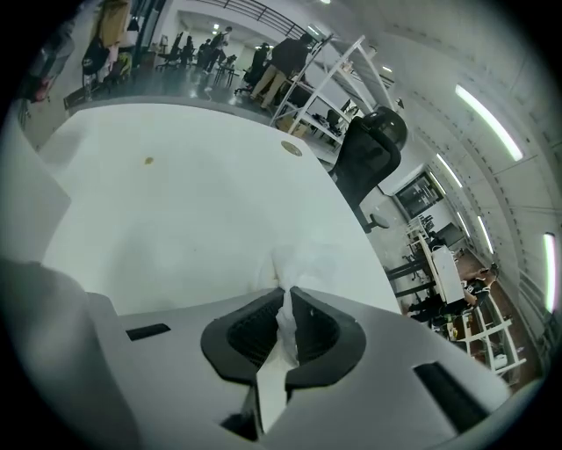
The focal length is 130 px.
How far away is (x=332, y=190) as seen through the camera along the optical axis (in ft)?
0.90

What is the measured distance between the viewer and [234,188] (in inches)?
5.63

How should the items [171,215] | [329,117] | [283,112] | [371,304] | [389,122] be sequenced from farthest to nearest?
[329,117] → [283,112] → [389,122] → [371,304] → [171,215]

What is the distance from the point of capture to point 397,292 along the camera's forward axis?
1712 mm

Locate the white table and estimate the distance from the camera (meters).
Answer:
(176, 210), 0.096 meters

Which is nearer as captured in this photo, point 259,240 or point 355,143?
point 259,240

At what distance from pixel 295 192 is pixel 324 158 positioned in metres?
2.82

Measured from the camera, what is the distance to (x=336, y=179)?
82.5 centimetres

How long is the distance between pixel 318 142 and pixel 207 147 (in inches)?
127.11

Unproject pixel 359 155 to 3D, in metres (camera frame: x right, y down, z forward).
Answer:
(0.402, -0.377, 0.635)

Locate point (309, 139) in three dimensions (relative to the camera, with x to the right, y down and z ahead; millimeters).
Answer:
(463, -1725, 2443)

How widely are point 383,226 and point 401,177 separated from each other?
5.64 meters

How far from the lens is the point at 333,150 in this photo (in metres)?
3.06

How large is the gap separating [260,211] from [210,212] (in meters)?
0.05

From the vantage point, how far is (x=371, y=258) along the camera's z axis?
216 millimetres

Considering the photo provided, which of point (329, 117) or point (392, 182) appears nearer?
point (329, 117)

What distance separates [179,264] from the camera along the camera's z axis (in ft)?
0.26

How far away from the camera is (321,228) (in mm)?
185
